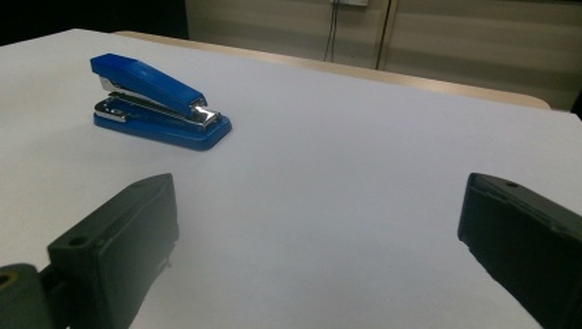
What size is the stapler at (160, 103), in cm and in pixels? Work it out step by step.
True size ~ 12.6 cm
Edge pixels: (106, 90), (230, 121)
Size in pixels = sqrt((230 - 106)**2 + (121 - 90)**2) = 128 px
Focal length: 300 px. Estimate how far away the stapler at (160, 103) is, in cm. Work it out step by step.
Depth = focal length * true size / size in pixels = 300 * 12.6 / 128 = 29.5 cm
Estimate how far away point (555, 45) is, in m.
1.187
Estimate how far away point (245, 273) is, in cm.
16.5
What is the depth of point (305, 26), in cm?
143.5
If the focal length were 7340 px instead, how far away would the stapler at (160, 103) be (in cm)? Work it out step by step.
Depth = focal length * true size / size in pixels = 7340 * 12.6 / 128 = 722.5 cm
